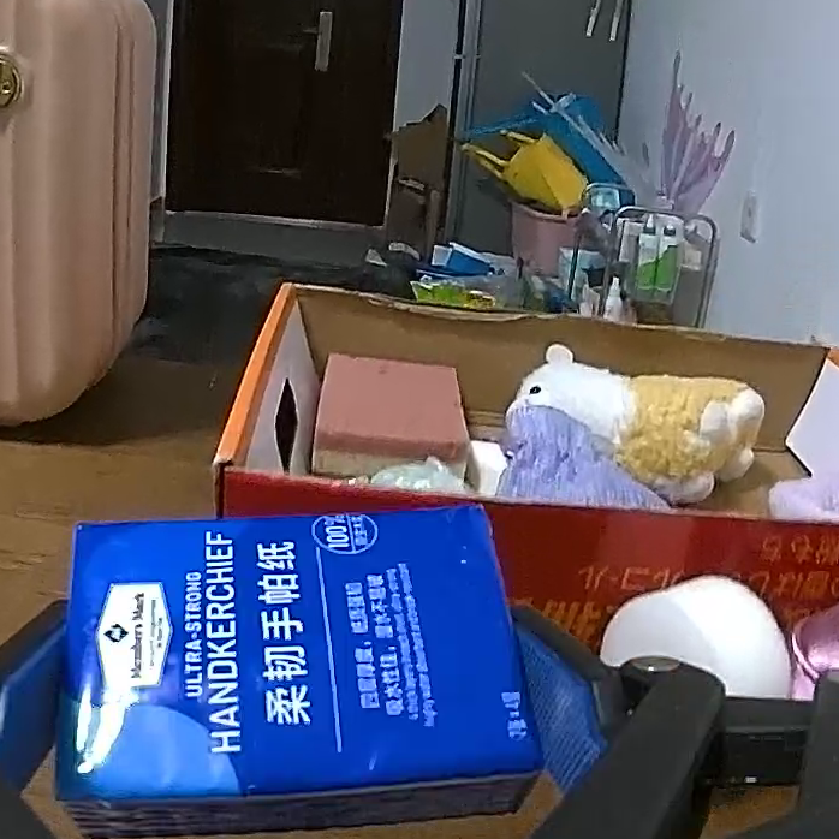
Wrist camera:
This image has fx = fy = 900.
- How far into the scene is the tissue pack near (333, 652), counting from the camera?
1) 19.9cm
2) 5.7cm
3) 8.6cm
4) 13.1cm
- 4)
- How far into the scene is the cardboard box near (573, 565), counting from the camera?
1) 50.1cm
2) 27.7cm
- 2)
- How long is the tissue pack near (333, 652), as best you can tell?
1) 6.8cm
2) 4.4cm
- 1)
